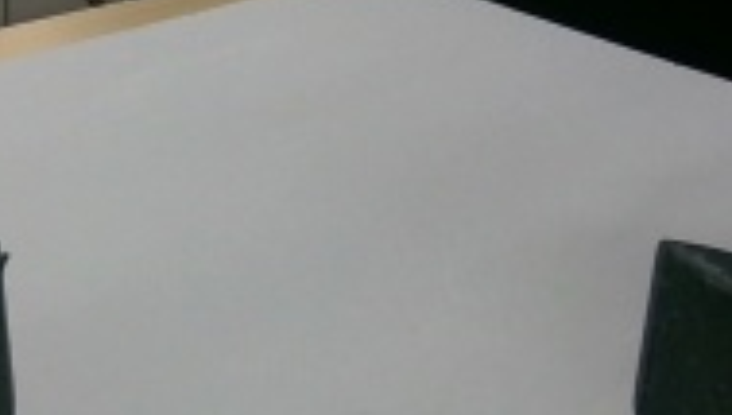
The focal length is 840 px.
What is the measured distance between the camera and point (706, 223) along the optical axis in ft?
1.317

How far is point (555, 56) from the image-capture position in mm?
561

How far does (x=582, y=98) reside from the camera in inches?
19.97

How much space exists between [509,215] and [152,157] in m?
0.165

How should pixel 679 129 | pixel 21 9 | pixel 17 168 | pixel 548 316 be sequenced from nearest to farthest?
pixel 548 316 < pixel 17 168 < pixel 679 129 < pixel 21 9

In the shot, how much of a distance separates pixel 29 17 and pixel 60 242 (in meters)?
2.018

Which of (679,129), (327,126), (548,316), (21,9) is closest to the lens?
(548,316)

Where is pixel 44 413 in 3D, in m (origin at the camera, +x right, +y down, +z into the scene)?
(-0.099, 0.063, 0.248)

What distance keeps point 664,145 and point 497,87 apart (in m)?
0.098

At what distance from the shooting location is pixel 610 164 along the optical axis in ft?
1.436

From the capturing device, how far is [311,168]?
15.69 inches

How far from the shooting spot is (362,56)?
1.722ft

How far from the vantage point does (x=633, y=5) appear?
3.232 feet

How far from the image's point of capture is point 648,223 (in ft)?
1.297

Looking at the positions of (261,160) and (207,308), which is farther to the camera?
(261,160)

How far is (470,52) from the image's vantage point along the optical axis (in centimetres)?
54.9

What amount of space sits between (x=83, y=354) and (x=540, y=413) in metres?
0.152

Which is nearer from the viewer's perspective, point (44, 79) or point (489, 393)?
point (489, 393)

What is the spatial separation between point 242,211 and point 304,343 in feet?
0.286

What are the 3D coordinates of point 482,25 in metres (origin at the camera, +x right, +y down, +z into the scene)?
(0.078, -0.126, 0.600)

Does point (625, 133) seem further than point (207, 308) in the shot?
Yes

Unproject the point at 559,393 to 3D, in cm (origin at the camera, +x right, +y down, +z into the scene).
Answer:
(6.4, 6.3, 29.1)

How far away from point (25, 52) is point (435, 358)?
1.182 ft
